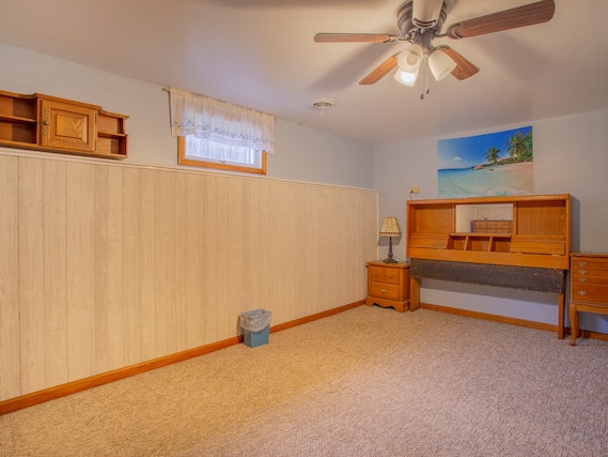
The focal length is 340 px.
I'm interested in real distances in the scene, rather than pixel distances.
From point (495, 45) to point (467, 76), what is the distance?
0.27m

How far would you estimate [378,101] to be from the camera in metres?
3.35

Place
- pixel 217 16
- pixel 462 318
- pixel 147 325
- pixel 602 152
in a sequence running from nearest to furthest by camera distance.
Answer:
pixel 217 16 → pixel 147 325 → pixel 602 152 → pixel 462 318

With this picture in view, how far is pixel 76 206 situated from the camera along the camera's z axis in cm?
244

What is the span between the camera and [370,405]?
226 cm

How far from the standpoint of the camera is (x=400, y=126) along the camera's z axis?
4.28m

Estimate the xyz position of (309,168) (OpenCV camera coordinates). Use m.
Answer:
(0.07, -0.76, 4.39)

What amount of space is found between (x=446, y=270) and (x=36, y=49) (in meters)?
4.42

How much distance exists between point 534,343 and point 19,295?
4.37m

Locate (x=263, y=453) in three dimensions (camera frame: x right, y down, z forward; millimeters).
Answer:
(-211, 1164, 1786)

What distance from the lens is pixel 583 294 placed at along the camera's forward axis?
10.9 feet

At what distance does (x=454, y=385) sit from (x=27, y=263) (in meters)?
3.07

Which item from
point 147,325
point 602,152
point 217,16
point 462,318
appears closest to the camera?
point 217,16

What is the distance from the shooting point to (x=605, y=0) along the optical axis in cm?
182

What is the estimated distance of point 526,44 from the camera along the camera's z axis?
7.45ft

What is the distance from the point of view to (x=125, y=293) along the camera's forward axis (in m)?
2.66

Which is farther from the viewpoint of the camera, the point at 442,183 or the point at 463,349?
the point at 442,183

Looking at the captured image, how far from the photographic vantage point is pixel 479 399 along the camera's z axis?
2334 mm

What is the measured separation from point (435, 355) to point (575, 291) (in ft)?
5.11

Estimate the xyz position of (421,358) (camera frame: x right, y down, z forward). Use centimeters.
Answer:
(103, 114, 305)

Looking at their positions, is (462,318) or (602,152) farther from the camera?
(462,318)

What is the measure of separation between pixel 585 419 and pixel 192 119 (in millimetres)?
3625
